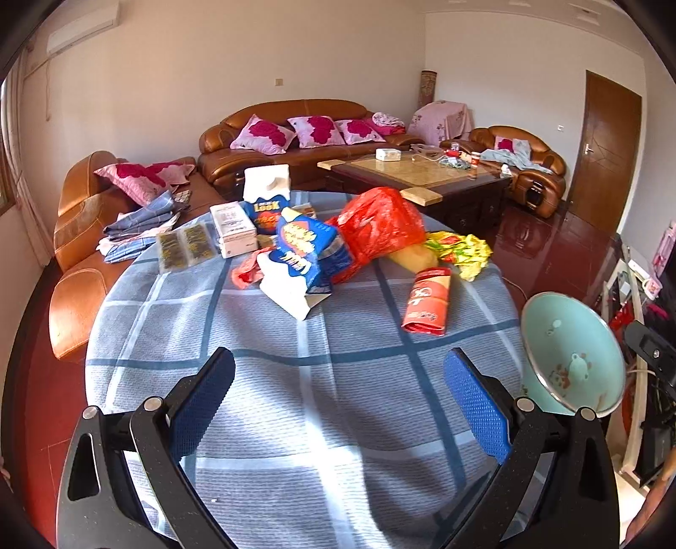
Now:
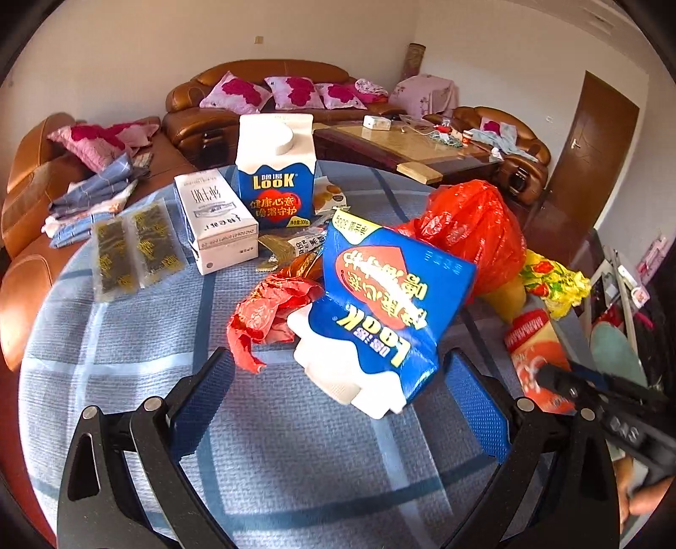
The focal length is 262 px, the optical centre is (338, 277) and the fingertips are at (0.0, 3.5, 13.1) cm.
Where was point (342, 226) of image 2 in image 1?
[285, 215]
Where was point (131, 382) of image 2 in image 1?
[177, 306]
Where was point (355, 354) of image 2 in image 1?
[287, 269]
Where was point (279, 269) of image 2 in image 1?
[262, 249]
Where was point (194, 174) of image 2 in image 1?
[223, 204]
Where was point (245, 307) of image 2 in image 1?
[242, 265]
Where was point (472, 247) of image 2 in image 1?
[369, 229]
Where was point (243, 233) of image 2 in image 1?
[248, 234]
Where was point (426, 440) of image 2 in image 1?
[326, 335]
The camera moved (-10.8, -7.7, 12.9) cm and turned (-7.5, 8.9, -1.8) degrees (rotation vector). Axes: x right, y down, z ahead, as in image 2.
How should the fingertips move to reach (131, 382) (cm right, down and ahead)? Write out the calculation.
Match in image 1: (177, 306)
Lens distortion: too large to triangulate
Depth ≈ 12.3 cm
Right of the camera ≈ -13.9 cm
Down from the camera ≈ 7.1 cm
From the fingertips = (right, down, depth) - fingertips = (-13.9, 7.1, 12.3) - (0.0, 3.5, 13.1) = (-13.9, 3.6, -0.8) cm
If I closed now, would that point be between the fingertips? no
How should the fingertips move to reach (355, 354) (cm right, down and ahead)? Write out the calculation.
Match in image 1: (287, 269)
Lens distortion: small
Without the rotation = (287, 269) rotated by (7.5, -8.9, 1.8) degrees = (243, 231)
Parallax in y = 231 - 354 = -123 px
Pixels from centre = 231 - 277 = -46 px
Depth = (focal length · move down - pixels from centre · move ahead) / parallax = (262 · (-7.7) - (-46) · 12.9) / (-123) = (-2017.4 - (-593.4)) / (-123) = -1424 / (-123) = 11.6 cm
Right of the camera = (x - centre x) · depth / focal length = (355 - 338) · 11.6 / 262 = 0.8 cm
Down from the camera = (y - centre y) · depth / focal length = (354 - 277) · 11.6 / 262 = 3.4 cm
From the fingertips = (right, down, depth) - fingertips = (0.8, 3.4, 11.6) - (0.0, 3.5, 13.1) = (0.8, -0.1, -1.5) cm
If I closed now, would that point be between the fingertips? yes
